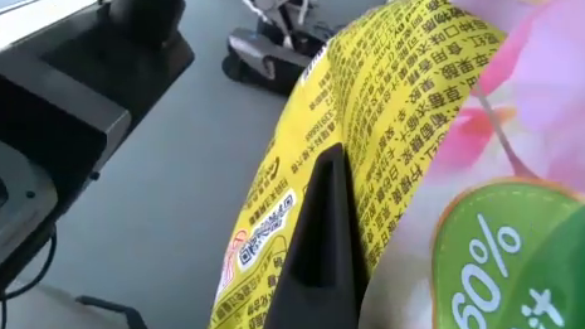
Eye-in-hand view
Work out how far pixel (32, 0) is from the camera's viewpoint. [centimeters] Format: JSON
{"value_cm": 219}
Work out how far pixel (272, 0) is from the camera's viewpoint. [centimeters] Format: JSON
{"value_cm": 213}
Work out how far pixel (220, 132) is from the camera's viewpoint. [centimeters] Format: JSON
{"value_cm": 193}
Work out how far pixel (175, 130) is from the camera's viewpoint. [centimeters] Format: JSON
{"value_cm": 185}
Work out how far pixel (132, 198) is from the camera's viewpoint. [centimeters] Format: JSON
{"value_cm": 152}
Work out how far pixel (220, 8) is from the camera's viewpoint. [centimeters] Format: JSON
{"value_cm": 291}
